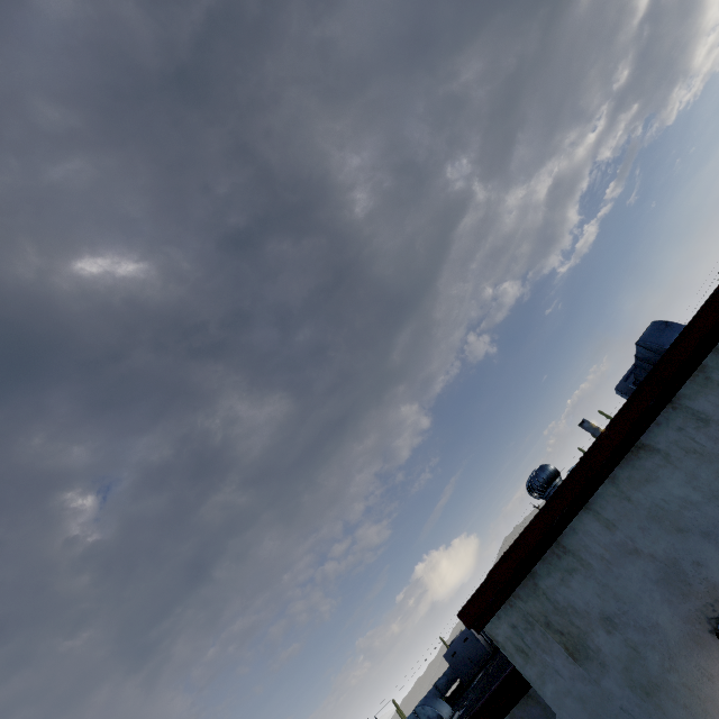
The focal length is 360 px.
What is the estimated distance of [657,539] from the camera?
3154mm

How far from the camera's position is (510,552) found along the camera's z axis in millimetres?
3723

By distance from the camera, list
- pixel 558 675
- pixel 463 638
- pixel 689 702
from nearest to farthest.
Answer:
1. pixel 689 702
2. pixel 558 675
3. pixel 463 638

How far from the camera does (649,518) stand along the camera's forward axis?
10.5 feet

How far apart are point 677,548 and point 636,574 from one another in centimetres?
41

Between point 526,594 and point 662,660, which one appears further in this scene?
point 526,594

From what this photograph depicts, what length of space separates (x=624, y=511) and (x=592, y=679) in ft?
4.95

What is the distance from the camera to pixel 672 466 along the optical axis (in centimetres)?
319

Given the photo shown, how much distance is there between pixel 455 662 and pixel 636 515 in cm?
1144

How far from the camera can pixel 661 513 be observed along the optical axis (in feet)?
10.4

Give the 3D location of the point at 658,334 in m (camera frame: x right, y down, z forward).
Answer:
(4.50, -0.38, 5.40)

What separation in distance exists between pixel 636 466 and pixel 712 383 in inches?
37.7

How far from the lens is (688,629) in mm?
2945

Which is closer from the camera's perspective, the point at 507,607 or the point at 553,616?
the point at 553,616

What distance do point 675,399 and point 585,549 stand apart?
1.63m

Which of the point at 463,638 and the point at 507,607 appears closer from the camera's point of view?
the point at 507,607

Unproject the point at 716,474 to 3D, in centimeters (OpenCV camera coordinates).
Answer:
(300, 97, 302)

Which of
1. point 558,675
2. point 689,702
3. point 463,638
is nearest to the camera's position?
point 689,702

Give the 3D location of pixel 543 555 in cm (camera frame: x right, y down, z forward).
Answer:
(183, 195, 358)

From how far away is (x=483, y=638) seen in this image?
36.7ft

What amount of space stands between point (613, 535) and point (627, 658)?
3.26 feet

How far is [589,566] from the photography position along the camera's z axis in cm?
339

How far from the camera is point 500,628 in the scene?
3725 millimetres
